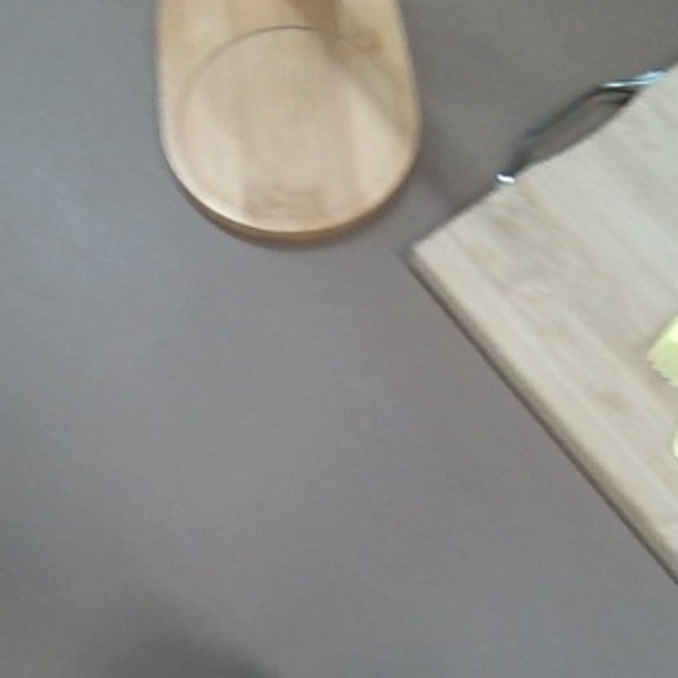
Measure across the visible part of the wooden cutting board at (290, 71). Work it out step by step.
Actual span ≈ 13.9 cm
Edge pixels: (157, 71), (411, 71)
Span in the image = 411 - 157 = 254 px
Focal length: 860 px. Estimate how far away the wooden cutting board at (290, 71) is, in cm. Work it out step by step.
Distance from the camera = focal length × actual span / span in the image = 860 × 13.9 / 254 = 47.1 cm
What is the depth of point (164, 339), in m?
0.436
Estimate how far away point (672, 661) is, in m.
0.390
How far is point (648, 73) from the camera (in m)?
0.470
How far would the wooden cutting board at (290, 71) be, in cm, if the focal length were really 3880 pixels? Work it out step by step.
Distance from the camera = focal length × actual span / span in the image = 3880 × 13.9 / 254 = 212.3 cm
